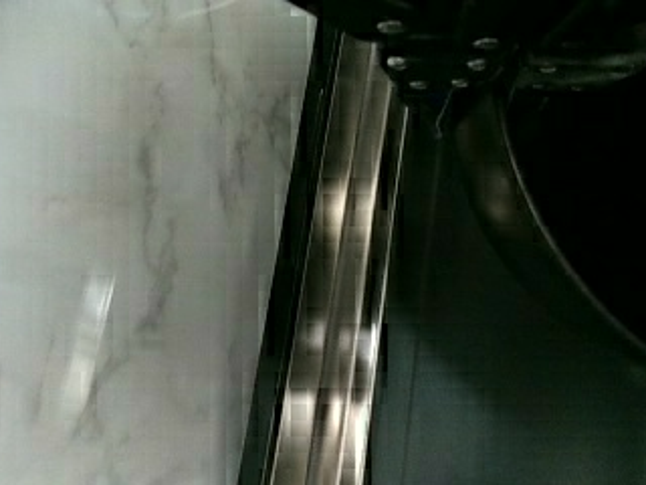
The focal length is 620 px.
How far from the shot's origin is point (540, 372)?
0.28 m

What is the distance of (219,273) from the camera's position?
9.42 inches

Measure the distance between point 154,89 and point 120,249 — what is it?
0.203 ft

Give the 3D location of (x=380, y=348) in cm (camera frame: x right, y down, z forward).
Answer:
(2.0, 3.7, 21.8)

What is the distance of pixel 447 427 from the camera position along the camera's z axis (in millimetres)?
249

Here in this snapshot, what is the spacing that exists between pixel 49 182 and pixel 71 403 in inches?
2.91

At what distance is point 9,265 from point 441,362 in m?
0.16

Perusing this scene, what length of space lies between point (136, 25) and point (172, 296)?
0.10 m

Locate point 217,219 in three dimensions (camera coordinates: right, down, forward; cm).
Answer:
(-4.1, -0.9, 24.2)

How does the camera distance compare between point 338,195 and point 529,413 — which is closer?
point 338,195

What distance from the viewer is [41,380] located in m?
0.20

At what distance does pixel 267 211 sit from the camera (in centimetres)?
25.3

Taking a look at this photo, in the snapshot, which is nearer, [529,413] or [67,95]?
[67,95]

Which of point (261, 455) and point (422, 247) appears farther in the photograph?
point (422, 247)

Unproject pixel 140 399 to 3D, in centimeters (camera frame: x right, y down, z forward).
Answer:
(-6.3, 5.4, 21.9)

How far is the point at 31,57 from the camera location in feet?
0.71

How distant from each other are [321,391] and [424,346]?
0.06 metres

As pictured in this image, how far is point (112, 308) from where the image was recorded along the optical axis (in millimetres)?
219

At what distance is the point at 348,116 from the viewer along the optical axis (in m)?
0.23

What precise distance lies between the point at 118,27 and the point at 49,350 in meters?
0.12

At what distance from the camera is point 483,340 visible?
0.866 ft
